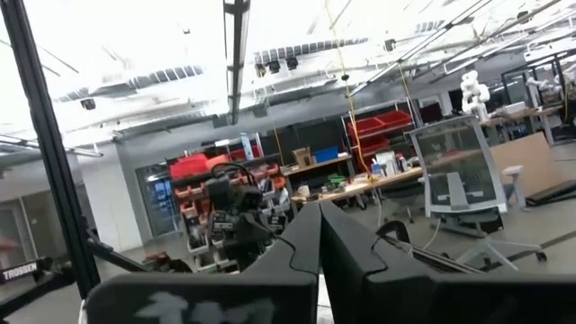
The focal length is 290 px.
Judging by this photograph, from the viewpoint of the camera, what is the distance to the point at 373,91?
496.1cm

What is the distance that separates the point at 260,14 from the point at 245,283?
3.91 meters

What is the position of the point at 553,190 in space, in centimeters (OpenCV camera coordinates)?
(276.7, 28.1, 301.4)

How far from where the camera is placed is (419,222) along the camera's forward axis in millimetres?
3321

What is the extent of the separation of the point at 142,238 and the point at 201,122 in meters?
2.17

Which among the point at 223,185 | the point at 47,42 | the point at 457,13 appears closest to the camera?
the point at 223,185

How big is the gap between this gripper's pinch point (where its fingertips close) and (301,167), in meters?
4.27

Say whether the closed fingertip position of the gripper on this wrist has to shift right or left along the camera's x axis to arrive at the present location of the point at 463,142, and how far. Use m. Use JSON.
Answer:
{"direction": "right", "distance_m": 1.184}

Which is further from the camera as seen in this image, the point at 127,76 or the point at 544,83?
the point at 544,83

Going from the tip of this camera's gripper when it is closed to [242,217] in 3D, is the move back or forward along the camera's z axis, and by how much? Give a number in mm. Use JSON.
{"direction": "forward", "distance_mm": 510}

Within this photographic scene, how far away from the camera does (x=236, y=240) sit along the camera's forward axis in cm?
62.6

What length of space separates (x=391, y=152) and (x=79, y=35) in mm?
3362

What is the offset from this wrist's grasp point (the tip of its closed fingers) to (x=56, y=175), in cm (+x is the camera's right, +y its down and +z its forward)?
(-54.0, 0.8, 54.8)

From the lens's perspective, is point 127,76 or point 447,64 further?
point 447,64

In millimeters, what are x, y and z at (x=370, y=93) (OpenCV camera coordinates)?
(1387, -1195, 4955)

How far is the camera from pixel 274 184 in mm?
2358

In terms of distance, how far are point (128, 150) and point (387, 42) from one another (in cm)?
460.8

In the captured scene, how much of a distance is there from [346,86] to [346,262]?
5098 mm

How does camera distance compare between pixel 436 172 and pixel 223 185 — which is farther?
pixel 436 172

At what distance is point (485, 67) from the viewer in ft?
16.68

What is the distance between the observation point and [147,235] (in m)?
4.86

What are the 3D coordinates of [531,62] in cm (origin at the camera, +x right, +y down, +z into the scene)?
(431.0, -179.2, 513.0)

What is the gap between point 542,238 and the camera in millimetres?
2251

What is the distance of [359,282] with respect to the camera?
63mm

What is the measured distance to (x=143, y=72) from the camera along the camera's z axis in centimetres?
367.0

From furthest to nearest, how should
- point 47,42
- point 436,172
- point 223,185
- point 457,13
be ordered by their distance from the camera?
point 457,13
point 47,42
point 436,172
point 223,185

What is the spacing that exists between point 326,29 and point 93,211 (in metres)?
4.68
